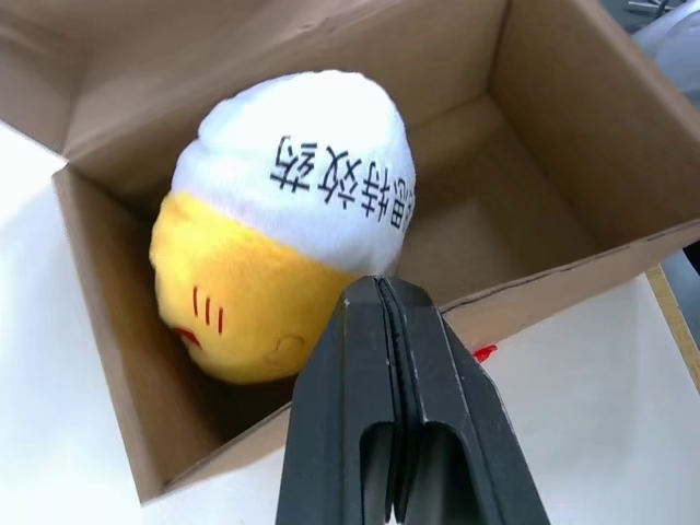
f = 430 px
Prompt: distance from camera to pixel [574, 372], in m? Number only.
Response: 0.148

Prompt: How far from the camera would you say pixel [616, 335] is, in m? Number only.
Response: 0.149

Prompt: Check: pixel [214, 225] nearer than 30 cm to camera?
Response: Yes

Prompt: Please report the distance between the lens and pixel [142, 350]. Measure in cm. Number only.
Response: 12.1

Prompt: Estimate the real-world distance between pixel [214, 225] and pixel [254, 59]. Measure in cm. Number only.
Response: 6.0

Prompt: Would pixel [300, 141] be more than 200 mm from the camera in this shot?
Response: No

